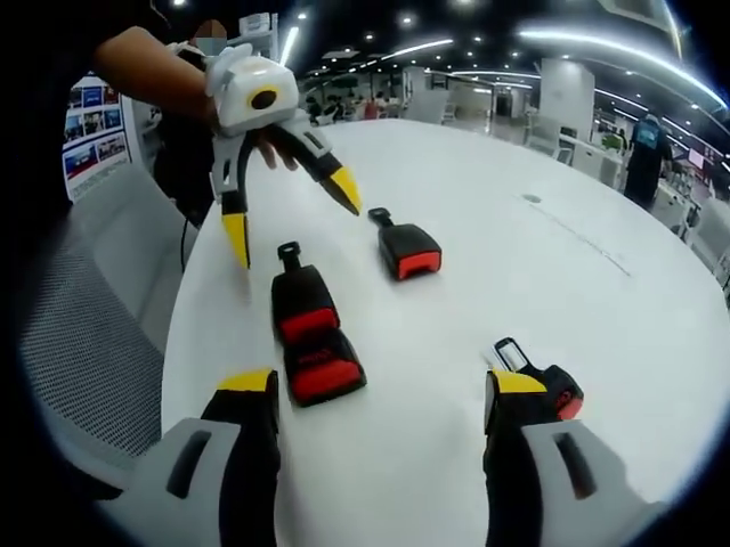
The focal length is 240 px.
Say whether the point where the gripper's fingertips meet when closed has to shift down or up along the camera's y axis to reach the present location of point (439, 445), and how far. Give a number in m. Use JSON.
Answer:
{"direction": "down", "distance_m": 0.049}

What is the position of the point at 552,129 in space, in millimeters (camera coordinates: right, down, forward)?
(1821, -1424, 1596)

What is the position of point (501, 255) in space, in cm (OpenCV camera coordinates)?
(15.9, -1.8, 26.7)

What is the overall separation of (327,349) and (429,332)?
0.086 m

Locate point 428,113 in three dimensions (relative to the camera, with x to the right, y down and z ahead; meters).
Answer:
(0.364, -1.014, 1.289)

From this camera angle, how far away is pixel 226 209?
0.615 feet

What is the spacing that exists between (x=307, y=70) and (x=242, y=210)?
6.275 meters

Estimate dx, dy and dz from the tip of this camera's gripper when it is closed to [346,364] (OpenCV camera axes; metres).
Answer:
(-0.020, -0.002, 0.020)

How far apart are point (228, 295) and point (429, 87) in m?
6.228

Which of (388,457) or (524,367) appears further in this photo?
(524,367)

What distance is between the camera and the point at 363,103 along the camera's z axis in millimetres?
3974

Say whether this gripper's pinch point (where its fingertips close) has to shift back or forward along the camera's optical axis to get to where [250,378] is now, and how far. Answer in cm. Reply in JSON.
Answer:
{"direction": "back", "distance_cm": 3.6}

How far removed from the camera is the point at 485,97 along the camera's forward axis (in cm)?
383.4

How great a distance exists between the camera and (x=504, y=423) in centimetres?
6.5

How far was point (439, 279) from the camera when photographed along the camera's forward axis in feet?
0.787

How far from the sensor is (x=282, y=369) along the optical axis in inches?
6.61

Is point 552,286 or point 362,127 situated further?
point 362,127

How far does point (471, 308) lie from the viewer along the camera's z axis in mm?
208

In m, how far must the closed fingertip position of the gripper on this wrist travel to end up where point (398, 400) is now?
0.038

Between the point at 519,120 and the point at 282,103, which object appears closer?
the point at 282,103

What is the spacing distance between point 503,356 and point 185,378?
27.2 centimetres

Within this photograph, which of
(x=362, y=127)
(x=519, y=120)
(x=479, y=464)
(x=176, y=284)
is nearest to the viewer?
(x=479, y=464)

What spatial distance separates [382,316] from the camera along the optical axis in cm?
20.8

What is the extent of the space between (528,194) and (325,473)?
1.821ft

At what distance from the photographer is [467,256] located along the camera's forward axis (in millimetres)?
269

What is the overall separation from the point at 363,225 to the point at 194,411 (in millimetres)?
302

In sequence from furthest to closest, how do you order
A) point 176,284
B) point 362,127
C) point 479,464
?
point 362,127, point 176,284, point 479,464
